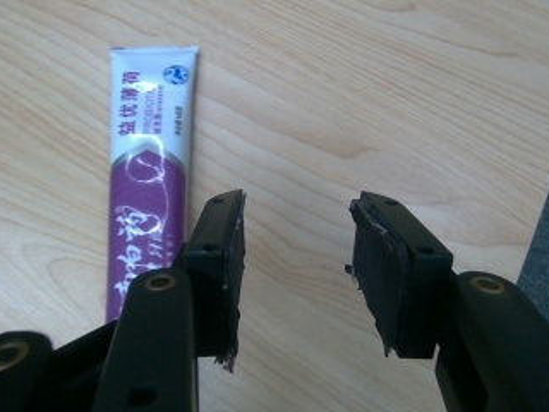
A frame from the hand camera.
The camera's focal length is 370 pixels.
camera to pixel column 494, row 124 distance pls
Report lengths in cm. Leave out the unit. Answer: 20.6
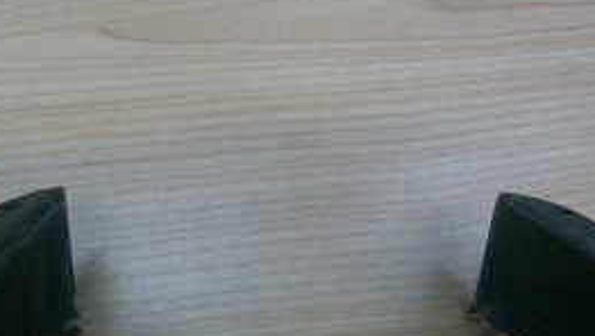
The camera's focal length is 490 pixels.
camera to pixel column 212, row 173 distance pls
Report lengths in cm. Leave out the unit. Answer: 11.7
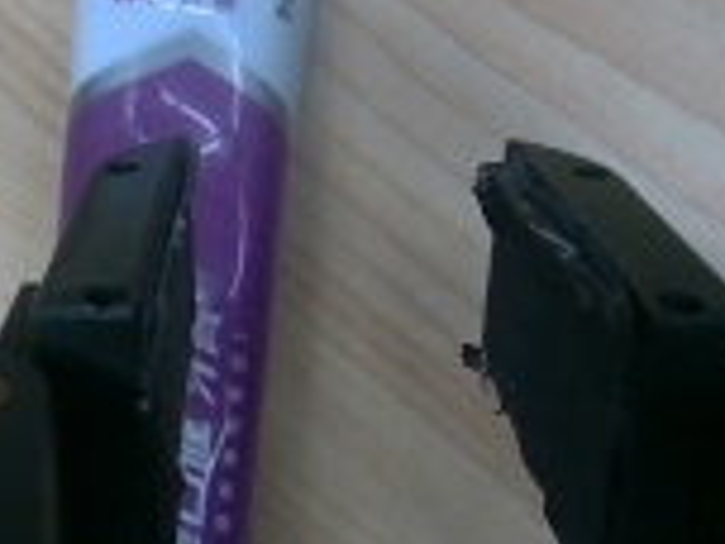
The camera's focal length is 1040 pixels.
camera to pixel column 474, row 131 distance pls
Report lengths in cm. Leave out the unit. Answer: 17.7
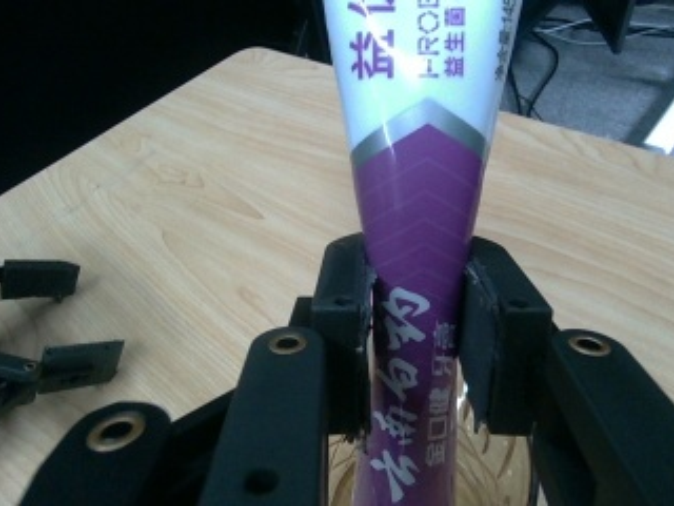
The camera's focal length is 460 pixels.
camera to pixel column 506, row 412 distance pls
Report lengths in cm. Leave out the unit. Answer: 7.8
